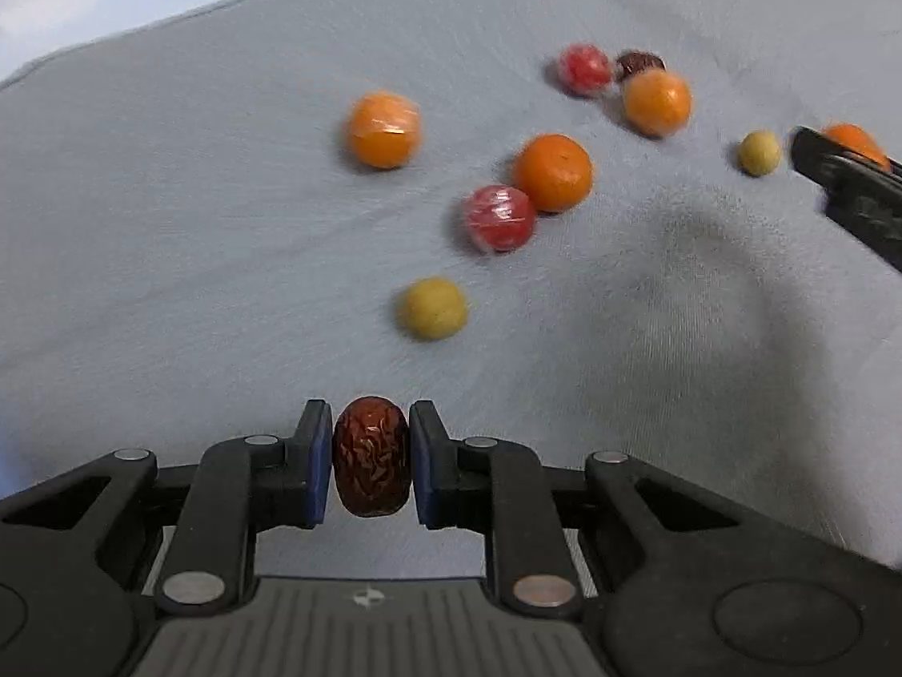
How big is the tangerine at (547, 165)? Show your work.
Actual span ≈ 3.6 cm
Edge pixels: (527, 143), (580, 200)
Span in the image = √((580 − 527)² + (200 − 143)²) = 78 px
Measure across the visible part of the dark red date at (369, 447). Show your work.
Actual span ≈ 2.7 cm
Edge pixels: (367, 396), (373, 515)
Span in the image = √((373 − 367)² + (515 − 396)²) = 119 px
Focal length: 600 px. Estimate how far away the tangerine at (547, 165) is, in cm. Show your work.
Depth = focal length × actual span ÷ span in the image = 600 × 3.6 ÷ 78 = 27.7 cm
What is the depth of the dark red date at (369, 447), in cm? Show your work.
Depth = focal length × actual span ÷ span in the image = 600 × 2.7 ÷ 119 = 13.6 cm
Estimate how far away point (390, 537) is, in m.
0.198
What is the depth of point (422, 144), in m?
0.294
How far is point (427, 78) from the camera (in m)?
0.319
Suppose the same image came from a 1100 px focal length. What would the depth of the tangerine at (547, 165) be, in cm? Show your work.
Depth = focal length × actual span ÷ span in the image = 1100 × 3.6 ÷ 78 = 50.8 cm
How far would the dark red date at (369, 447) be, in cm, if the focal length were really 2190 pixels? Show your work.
Depth = focal length × actual span ÷ span in the image = 2190 × 2.7 ÷ 119 = 49.7 cm
